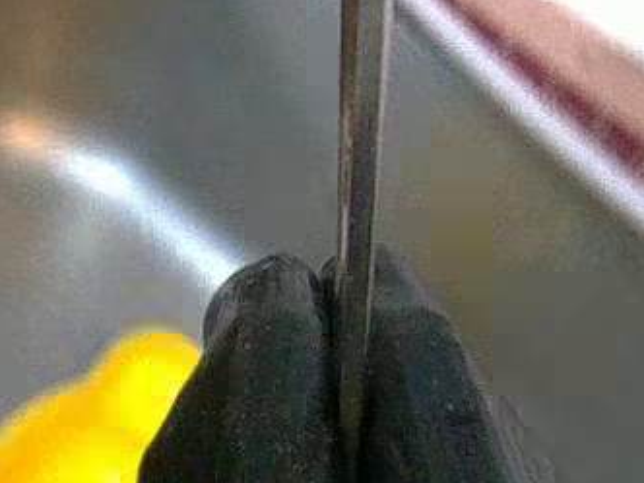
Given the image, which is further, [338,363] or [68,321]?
[68,321]

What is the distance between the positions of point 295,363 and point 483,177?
206 mm

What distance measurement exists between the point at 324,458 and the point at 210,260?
0.261m

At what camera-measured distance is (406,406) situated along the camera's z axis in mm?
65

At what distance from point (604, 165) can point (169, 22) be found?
0.519ft

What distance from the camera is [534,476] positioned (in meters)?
0.063

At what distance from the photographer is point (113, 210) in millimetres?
314

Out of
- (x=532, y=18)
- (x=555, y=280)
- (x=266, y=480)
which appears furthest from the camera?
(x=532, y=18)

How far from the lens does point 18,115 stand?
11.75 inches

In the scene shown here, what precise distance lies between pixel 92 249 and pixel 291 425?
0.263 meters

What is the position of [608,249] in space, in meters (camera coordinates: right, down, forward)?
(0.089, 0.003, 0.255)

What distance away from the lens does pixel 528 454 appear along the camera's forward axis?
0.065m

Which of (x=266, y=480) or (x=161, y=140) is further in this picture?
(x=161, y=140)

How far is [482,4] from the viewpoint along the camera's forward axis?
28.4cm

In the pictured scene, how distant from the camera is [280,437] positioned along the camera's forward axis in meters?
0.060

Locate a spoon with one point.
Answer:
(365, 8)

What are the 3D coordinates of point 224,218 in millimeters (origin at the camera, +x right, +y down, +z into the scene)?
(-40, -9, 312)

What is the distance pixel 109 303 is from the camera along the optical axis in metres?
0.301
